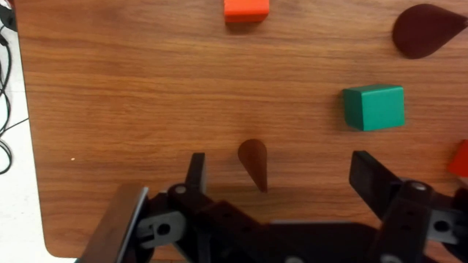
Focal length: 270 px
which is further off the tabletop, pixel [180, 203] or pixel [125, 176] pixel [180, 203]
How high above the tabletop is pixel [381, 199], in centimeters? 10.4
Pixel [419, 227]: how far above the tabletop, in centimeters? 14.7
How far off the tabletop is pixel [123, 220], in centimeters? 13.7
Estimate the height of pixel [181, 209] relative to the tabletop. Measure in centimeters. 12.5
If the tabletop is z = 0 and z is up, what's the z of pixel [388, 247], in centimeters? 15.6
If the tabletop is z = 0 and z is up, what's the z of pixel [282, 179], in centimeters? 0.0
